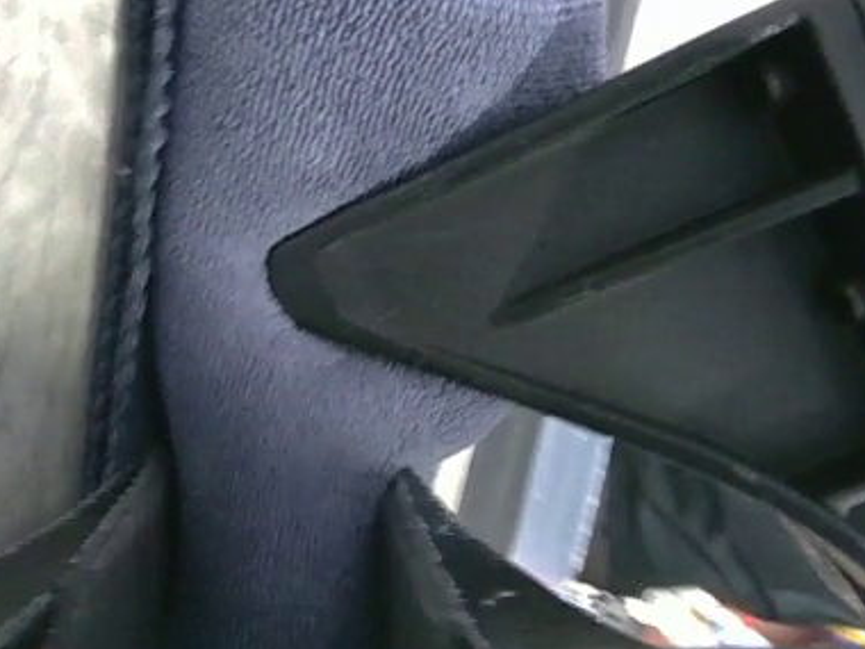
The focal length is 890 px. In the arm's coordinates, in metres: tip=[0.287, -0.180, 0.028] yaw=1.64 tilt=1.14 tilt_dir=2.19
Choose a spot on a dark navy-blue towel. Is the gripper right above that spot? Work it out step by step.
Dark navy-blue towel: pixel (367, 37)
Where the gripper would land: (171, 444)
Offset right in the image ≈ -0.001 m
Offset up in the image ≈ 0.069 m
Image right, in the arm's axes = (cos(yaw), sin(yaw)) = (cos(1.64), sin(1.64)) = (-0.069, 0.998)
Image up, in the arm's axes = (-sin(yaw), cos(yaw)) = (-0.998, -0.069)
Move = offset right · image right + offset up · image up = -0.001 · (-0.069, 0.998) + 0.069 · (-0.998, -0.069) = (-0.069, -0.006) m
Goal = tip + move = (0.287, -0.180) + (-0.069, -0.006) = (0.218, -0.186) m
Length of the move = √((-0.069)² + (-0.006)²) = 0.069 m
Lined up (within 0.02 m)? 0.069 ≥ 0.02, so no
